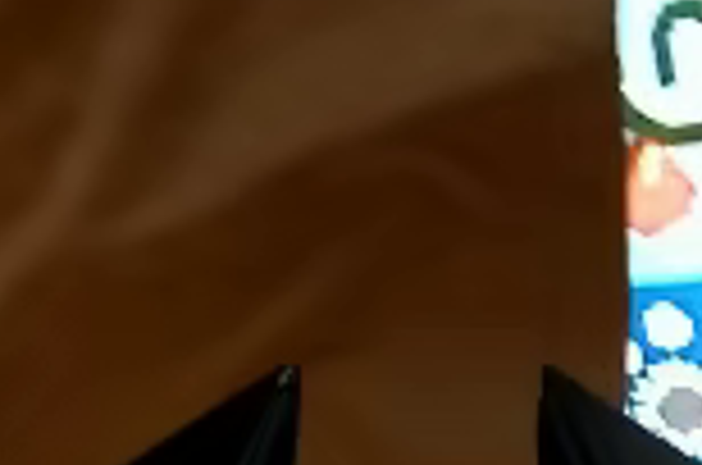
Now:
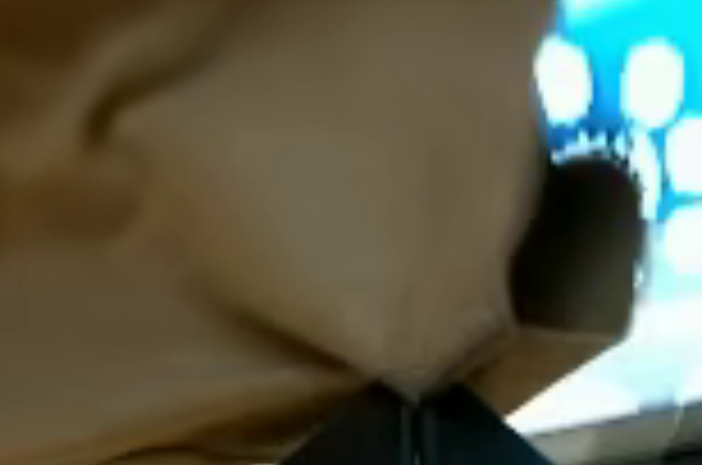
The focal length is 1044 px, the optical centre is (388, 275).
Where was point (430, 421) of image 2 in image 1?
on the gripper
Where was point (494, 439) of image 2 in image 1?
on the gripper
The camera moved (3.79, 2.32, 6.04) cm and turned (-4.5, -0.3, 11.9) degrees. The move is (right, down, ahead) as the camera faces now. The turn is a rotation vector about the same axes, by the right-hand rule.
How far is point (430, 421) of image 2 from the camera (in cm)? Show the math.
In image 1: it moves with the camera, so can't triangulate
Depth by eye ≈ 14.3 cm
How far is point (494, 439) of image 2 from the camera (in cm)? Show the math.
In image 1: it moves with the camera, so can't triangulate
Depth by eye ≈ 13.5 cm
